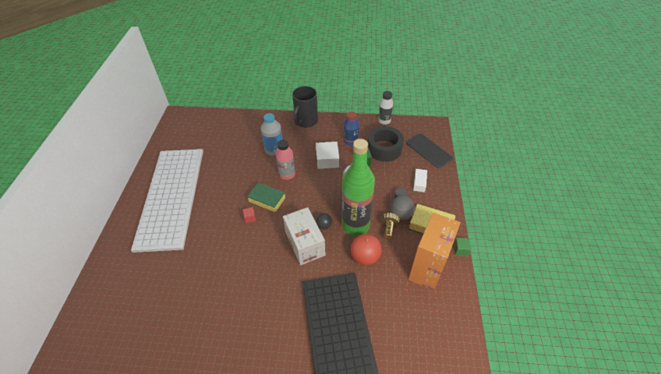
1. Find the depth of the box seen at [304, 236].
[a] 60.3 centimeters [b] 159.7 centimeters [c] 98.1 centimeters [d] 260.0 centimeters
[c] 98.1 centimeters
2. From the mug seen at [305, 108], how far is the box seen at [304, 236]?
[a] 88.9 centimeters [b] 47.6 centimeters
[b] 47.6 centimeters
3. If you stretched a string from the bottle seen at [270, 134] straight to the point at [148, 177], how long would it be?
[a] 21.4 centimeters [b] 39.1 centimeters
[b] 39.1 centimeters
4. Guess how far the bottle seen at [270, 134] is from the lens.
[a] 185.7 centimeters [b] 119.3 centimeters [c] 76.7 centimeters [d] 289.0 centimeters
[b] 119.3 centimeters
5. Can you tell if the point at [28, 251] is closer to the camera than the mug seen at [305, 108]?
[a] No [b] Yes
[b] Yes
6. How far back from the lens is the point at [544, 282]?
[a] 689.2 centimeters [b] 184.1 centimeters [c] 356.2 centimeters [d] 95.1 centimeters
[b] 184.1 centimeters
